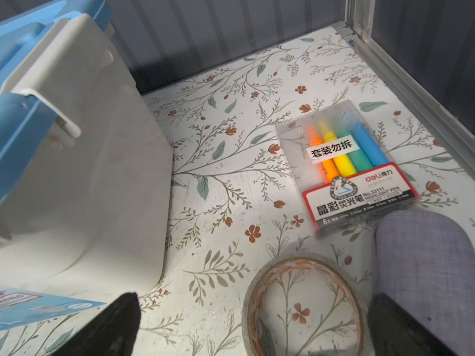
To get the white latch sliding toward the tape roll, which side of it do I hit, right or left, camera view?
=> left
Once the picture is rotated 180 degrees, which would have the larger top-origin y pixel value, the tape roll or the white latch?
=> the white latch
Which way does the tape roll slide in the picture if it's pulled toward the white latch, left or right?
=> left
